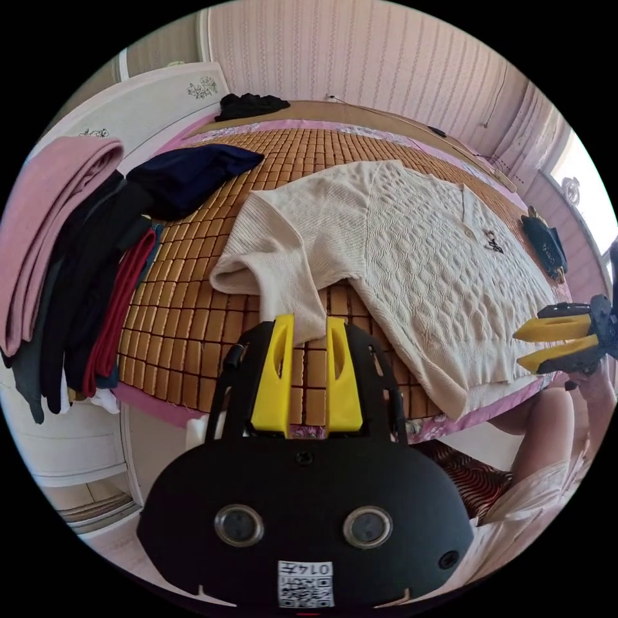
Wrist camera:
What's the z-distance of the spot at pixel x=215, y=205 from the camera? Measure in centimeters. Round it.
I'd say 29 cm.
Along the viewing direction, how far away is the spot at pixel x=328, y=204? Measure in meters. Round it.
About 0.28 m.
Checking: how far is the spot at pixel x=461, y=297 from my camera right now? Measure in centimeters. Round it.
It's about 23 cm away.
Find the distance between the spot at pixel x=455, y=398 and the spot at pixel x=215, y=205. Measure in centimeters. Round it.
Roughly 50 cm in a straight line.
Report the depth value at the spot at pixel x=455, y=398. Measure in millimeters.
Roughly 167 mm from the viewpoint.
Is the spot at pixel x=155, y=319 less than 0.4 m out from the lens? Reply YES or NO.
YES
